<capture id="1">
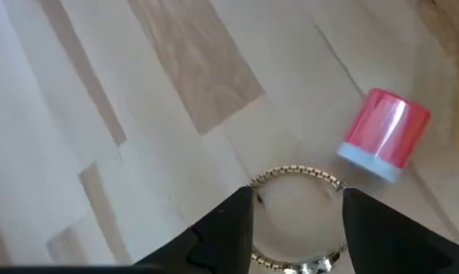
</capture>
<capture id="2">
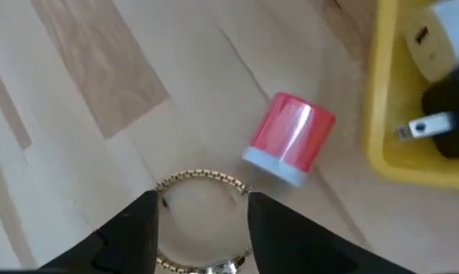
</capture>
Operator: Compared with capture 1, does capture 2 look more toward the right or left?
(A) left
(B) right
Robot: B
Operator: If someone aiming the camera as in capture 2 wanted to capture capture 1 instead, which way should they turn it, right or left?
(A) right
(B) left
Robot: B
